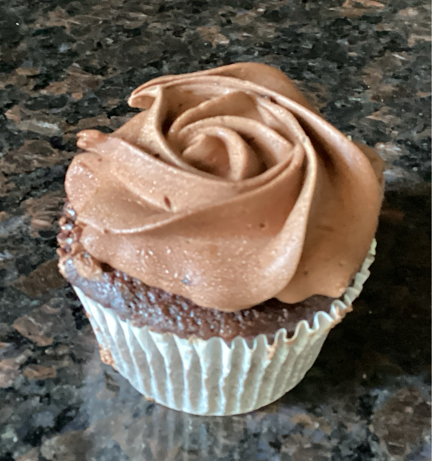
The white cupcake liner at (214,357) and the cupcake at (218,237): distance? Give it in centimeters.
Approximately 3 centimeters

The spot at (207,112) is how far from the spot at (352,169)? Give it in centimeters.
Approximately 3 centimeters

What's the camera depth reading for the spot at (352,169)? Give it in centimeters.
Approximately 16 centimeters

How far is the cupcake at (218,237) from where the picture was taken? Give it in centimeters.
Approximately 15 centimeters

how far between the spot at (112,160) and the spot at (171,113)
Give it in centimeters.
Approximately 2 centimeters

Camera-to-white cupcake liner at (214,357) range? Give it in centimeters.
Approximately 16 centimeters

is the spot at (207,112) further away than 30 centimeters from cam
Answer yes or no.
No

